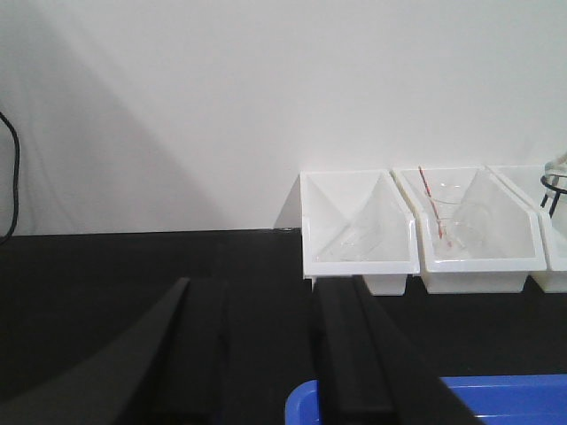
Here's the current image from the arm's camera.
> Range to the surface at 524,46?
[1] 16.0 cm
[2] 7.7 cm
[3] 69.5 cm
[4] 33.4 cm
3
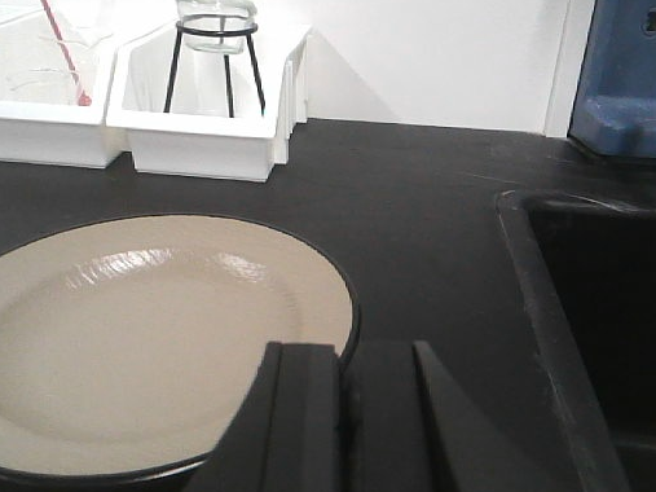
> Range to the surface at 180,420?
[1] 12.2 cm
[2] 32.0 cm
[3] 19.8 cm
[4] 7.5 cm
2
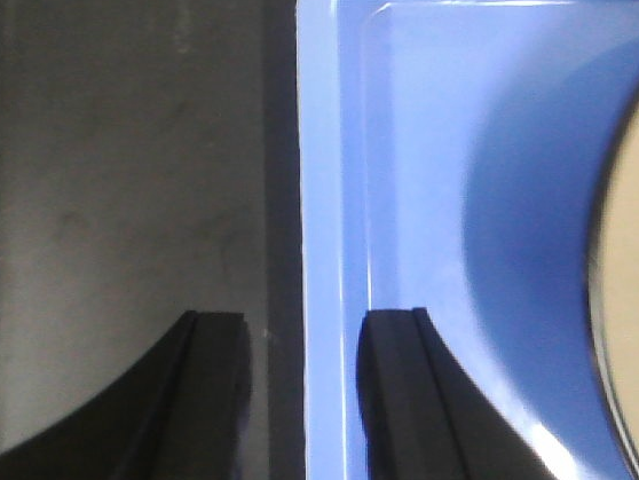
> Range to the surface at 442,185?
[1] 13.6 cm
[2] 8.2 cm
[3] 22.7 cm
3
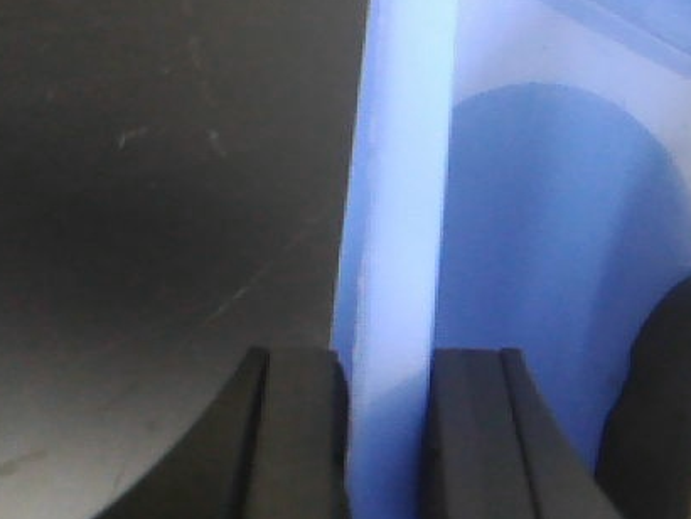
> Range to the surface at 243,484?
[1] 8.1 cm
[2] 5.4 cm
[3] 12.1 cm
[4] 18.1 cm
1
